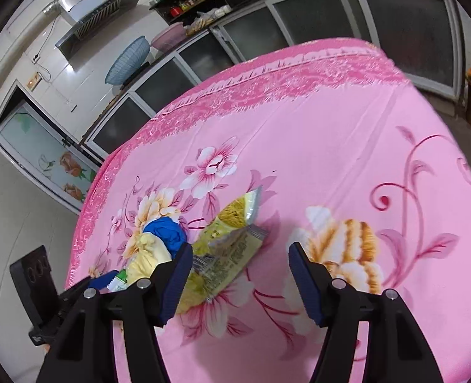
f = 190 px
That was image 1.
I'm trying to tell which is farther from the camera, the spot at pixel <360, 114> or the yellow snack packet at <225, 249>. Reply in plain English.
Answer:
The spot at pixel <360, 114>, by depth.
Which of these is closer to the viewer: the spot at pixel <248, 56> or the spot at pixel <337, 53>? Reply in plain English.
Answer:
It's the spot at pixel <337, 53>.
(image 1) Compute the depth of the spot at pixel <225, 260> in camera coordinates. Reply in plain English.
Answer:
Depth: 15.2cm.
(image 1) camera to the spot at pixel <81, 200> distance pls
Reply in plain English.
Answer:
It's 175.3cm away.
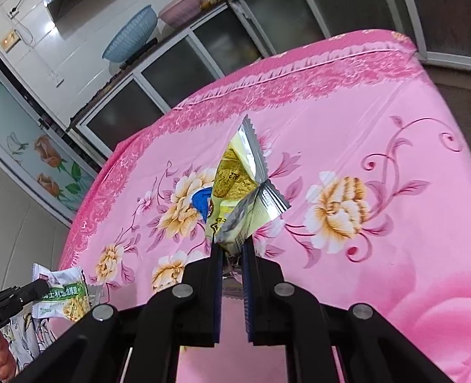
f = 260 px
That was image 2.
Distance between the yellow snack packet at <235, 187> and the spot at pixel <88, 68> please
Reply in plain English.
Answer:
Roughly 219.0cm.
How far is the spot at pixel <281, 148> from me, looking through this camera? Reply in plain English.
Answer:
The spot at pixel <281, 148> sits about 39.3cm away.
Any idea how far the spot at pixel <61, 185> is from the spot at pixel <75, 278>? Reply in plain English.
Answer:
Best guess: 240.9cm.
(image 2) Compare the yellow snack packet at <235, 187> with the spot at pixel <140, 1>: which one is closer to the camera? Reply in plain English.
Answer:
The yellow snack packet at <235, 187>.
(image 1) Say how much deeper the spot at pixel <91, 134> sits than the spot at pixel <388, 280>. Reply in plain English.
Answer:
About 99.1cm further away.
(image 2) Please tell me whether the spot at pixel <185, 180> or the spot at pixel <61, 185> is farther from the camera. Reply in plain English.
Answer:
The farther one is the spot at pixel <61, 185>.
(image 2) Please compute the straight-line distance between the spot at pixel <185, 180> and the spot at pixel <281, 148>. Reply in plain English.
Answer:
The distance is about 19.7cm.
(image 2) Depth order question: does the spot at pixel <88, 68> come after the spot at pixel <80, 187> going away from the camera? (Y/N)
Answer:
N.
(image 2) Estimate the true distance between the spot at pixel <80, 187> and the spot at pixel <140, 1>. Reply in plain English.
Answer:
The distance is about 188.0cm.
